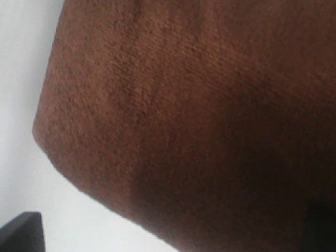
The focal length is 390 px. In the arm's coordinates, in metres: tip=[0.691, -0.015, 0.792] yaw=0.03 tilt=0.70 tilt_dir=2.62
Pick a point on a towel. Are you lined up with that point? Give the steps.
Towel: at (219, 117)
Going straight down, the gripper lands at: (200, 226)
Gap right in the image: about 0.008 m
Gap up in the image: about 0.037 m
Image right, in the arm's axes = (cos(yaw), sin(yaw)) = (cos(0.03), sin(0.03)) = (1.000, 0.030)
Image up, in the arm's axes = (-sin(yaw), cos(yaw)) = (-0.030, 1.000)
Move = gap right * image right + gap up * image up = 0.008 * (1.000, 0.030) + 0.037 * (-0.030, 1.000) = (0.007, 0.037) m
Goal = tip + move = (0.691, -0.015) + (0.007, 0.037) = (0.698, 0.022) m
Distance to move = sqrt(0.007^2 + 0.037^2) = 0.038 m
Lined up (within 0.02 m)? 0.038 >= 0.02, so no
